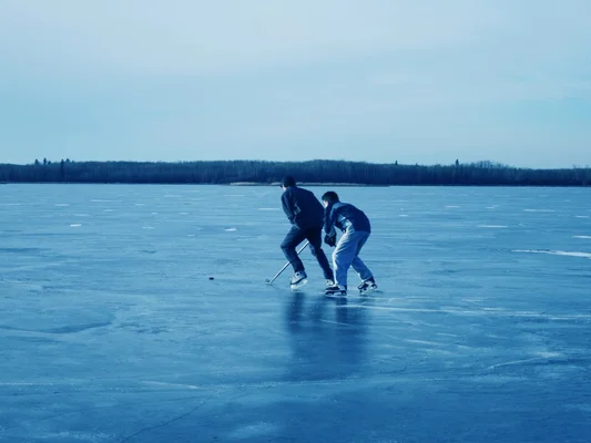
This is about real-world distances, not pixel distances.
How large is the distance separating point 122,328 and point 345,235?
4.36 meters

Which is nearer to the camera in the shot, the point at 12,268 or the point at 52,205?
the point at 12,268

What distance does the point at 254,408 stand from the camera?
656 centimetres

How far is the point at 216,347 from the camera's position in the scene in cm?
884

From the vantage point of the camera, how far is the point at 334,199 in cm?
1340

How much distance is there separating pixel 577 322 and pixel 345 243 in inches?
150

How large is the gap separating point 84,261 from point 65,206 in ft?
99.2

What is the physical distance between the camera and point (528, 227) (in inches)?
1170

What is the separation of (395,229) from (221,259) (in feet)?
36.7

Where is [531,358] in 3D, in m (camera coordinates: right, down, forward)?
(2.15, 1.25, 8.35)

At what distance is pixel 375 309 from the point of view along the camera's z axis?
37.6ft

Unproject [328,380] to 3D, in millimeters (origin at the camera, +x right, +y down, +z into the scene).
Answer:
(270, 1293, 7440)

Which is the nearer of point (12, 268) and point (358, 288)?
point (358, 288)

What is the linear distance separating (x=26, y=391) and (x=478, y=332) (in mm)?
4821

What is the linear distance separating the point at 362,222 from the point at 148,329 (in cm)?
448

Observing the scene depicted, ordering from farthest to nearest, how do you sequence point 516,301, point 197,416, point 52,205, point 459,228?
point 52,205 → point 459,228 → point 516,301 → point 197,416

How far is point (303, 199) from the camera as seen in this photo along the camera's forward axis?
45.2 feet

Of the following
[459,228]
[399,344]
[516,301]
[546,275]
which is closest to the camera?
[399,344]

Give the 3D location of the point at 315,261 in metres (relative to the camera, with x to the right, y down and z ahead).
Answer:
(0.40, 0.81, 18.35)

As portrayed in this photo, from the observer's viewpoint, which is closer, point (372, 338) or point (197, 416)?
point (197, 416)

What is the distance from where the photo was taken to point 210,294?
1277cm

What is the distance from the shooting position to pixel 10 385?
23.7 feet

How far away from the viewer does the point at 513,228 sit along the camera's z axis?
29008 mm
